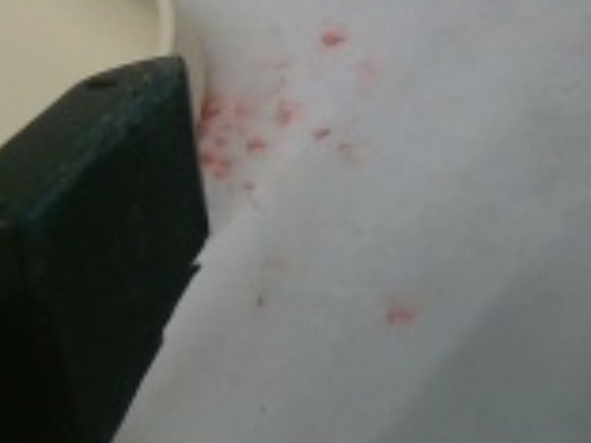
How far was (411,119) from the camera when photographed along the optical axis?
0.489 feet

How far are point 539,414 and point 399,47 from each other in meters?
0.073

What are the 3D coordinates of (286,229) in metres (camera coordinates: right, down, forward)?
(-0.001, 0.001, 0.150)

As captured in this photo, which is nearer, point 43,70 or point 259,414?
point 259,414

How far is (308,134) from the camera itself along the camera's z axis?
6.13 inches

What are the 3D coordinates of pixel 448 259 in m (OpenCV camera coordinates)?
(0.026, 0.006, 0.136)

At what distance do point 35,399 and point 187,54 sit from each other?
92 mm

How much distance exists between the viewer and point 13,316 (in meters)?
0.078

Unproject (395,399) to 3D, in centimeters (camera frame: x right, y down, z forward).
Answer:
(1.6, 2.8, 13.0)

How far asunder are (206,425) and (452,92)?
2.79 inches

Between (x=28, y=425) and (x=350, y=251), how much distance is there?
7.0 cm

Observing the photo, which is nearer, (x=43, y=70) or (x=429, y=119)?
(x=429, y=119)

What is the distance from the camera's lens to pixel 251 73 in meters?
0.166

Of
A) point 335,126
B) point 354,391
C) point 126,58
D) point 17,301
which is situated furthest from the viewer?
point 126,58

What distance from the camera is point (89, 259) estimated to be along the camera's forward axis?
84 millimetres

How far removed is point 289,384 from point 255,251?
2.5 centimetres

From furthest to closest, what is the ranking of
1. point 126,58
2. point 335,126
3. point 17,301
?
point 126,58
point 335,126
point 17,301

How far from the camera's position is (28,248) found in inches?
2.98

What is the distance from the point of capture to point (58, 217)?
0.261 ft

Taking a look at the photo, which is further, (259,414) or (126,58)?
(126,58)

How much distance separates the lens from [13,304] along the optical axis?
0.078m

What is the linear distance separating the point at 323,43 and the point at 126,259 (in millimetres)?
84

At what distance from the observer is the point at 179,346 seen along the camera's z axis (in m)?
0.149
